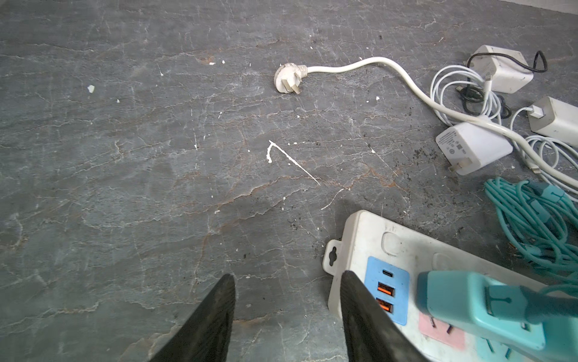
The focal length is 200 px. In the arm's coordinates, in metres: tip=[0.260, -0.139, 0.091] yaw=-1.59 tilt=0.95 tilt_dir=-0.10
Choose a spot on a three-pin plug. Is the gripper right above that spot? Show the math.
Three-pin plug: pixel (287, 81)
Going straight down, the gripper lands at: (275, 286)
Gap right in the picture ≈ 0.007 m
Gap up in the picture ≈ 0.191 m
Picture right, in the arm's axes = (cos(yaw), sin(yaw)) = (cos(-1.59), sin(-1.59)) = (-0.019, -1.000)
Picture up, in the arm's axes = (-sin(yaw), cos(yaw)) = (1.000, -0.019)
Move = gap right * picture right + gap up * picture up = 0.007 * (-0.019, -1.000) + 0.191 * (1.000, -0.019) = (0.191, -0.011) m
Target = tip + move = (0.260, -0.139) + (0.191, -0.011) = (0.451, -0.150) m
Length of the move = sqrt(0.191^2 + (-0.011)^2) = 0.191 m
Lined up (within 0.02 m)? 0.191 >= 0.02, so no
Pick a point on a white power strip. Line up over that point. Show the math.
White power strip: pixel (369, 238)
Going straight down, the gripper lands at: (275, 286)
Gap right in the picture ≈ 0.067 m
Gap up in the picture ≈ 0.030 m
Picture right, in the arm's axes = (cos(yaw), sin(yaw)) = (cos(-1.59), sin(-1.59)) = (-0.019, -1.000)
Picture up, in the arm's axes = (-sin(yaw), cos(yaw)) = (1.000, -0.019)
Move = gap right * picture right + gap up * picture up = 0.067 * (-0.019, -1.000) + 0.030 * (1.000, -0.019) = (0.029, -0.068) m
Target = tip + move = (0.260, -0.139) + (0.029, -0.068) = (0.289, -0.207) m
Length of the move = sqrt(0.029^2 + (-0.068)^2) = 0.074 m
Lined up before moving (within 0.02 m)? 0.074 >= 0.02, so no
